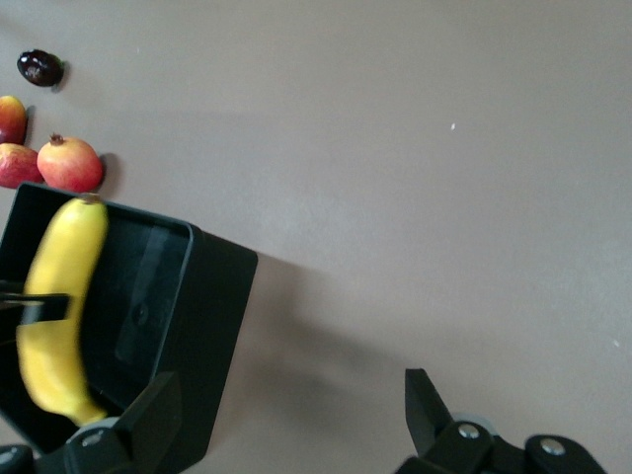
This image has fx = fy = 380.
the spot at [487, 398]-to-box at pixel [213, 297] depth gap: 2.3 in
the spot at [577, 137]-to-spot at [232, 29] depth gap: 8.2 in
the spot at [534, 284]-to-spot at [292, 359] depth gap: 3.2 in
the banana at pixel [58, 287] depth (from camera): 14.4 in
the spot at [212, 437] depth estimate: 15.1 in
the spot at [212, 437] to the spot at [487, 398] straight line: 10.5 in
